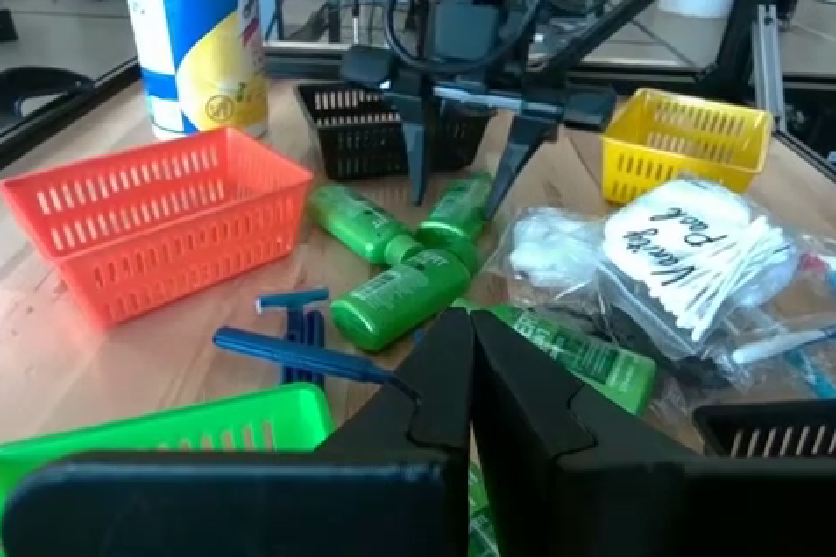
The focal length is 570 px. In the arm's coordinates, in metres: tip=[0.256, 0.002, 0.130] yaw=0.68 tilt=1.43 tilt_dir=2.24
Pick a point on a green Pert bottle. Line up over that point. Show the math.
Green Pert bottle: at (409, 293)
Where the gripper would land: below the image
Gap right in the image ~ -0.009 m
Gap up in the image ~ 0.178 m
Image right, in the arm's axes = (cos(yaw), sin(yaw)) = (cos(0.68), sin(0.68)) = (0.778, 0.629)
Image up, in the arm's axes = (-sin(yaw), cos(yaw)) = (-0.629, 0.778)
Move = gap right * image right + gap up * image up = -0.009 * (0.778, 0.629) + 0.178 * (-0.629, 0.778) = (-0.119, 0.133) m
Goal = tip + move = (0.256, 0.002) + (-0.119, 0.133) = (0.137, 0.135) m
Distance to move = sqrt((-0.119)**2 + 0.133**2) = 0.178 m
Already lined up (within 0.02 m)? 0.178 >= 0.02, so no
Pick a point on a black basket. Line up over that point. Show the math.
Black basket: at (370, 130)
Where the gripper would land: below the image
Gap right in the image ~ -0.044 m
Gap up in the image ~ 0.351 m
Image right, in the arm's axes = (cos(yaw), sin(yaw)) = (cos(0.68), sin(0.68)) = (0.778, 0.629)
Image up, in the arm's axes = (-sin(yaw), cos(yaw)) = (-0.629, 0.778)
Move = gap right * image right + gap up * image up = -0.044 * (0.778, 0.629) + 0.351 * (-0.629, 0.778) = (-0.255, 0.245) m
Goal = tip + move = (0.256, 0.002) + (-0.255, 0.245) = (0.001, 0.247) m
Distance to move = sqrt((-0.255)**2 + 0.245**2) = 0.354 m
Already lined up (within 0.02 m)? 0.354 >= 0.02, so no
